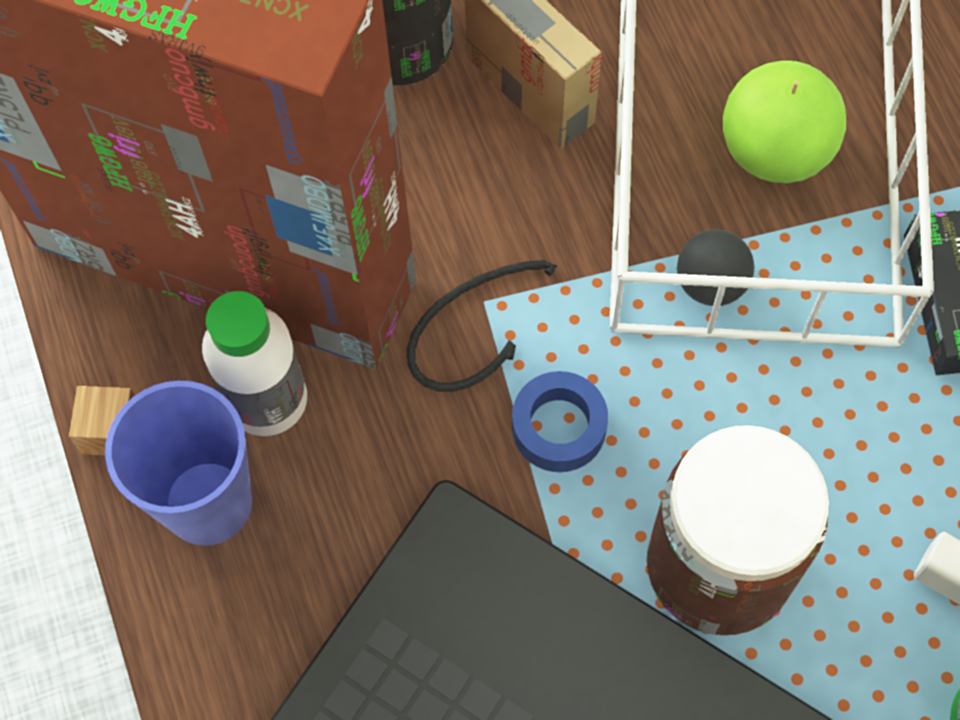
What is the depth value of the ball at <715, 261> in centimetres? 87.7cm
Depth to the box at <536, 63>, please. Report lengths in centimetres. 89.9cm
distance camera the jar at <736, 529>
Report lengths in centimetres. 74.1cm
